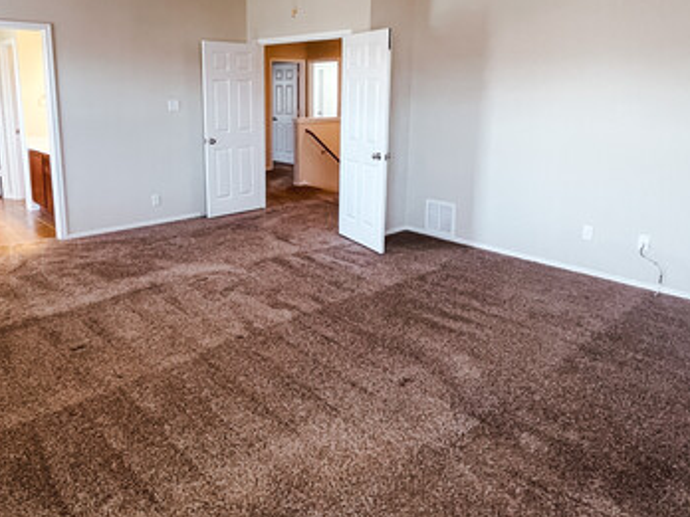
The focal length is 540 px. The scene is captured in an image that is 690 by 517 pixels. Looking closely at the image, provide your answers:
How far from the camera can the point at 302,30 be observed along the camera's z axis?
5443 mm

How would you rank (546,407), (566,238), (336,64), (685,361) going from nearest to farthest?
1. (546,407)
2. (685,361)
3. (566,238)
4. (336,64)

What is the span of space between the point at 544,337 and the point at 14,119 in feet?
21.2

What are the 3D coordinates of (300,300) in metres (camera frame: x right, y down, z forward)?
(-0.34, 0.28, 4.04)

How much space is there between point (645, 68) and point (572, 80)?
530mm

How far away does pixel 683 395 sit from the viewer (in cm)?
306

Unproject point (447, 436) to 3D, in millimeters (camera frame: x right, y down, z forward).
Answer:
(445, 780, 2630)

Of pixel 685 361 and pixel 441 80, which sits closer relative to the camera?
pixel 685 361

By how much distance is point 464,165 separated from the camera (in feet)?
17.3

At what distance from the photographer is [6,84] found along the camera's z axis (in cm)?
626

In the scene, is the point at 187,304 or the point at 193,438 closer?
the point at 193,438

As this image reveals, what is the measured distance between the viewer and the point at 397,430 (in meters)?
2.65

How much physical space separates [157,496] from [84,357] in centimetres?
127

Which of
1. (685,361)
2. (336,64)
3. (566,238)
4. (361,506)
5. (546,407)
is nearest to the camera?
(361,506)

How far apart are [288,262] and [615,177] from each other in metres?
2.74

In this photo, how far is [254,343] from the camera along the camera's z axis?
3.37 m

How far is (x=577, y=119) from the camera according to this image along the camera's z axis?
4507mm

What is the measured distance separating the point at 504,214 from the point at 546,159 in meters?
0.64

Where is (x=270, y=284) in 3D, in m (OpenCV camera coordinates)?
(-0.60, 0.18, 4.31)

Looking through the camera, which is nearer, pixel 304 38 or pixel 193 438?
pixel 193 438

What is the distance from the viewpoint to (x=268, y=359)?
3.20 m

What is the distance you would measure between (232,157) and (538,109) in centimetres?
338

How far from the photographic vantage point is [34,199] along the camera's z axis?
21.2 feet
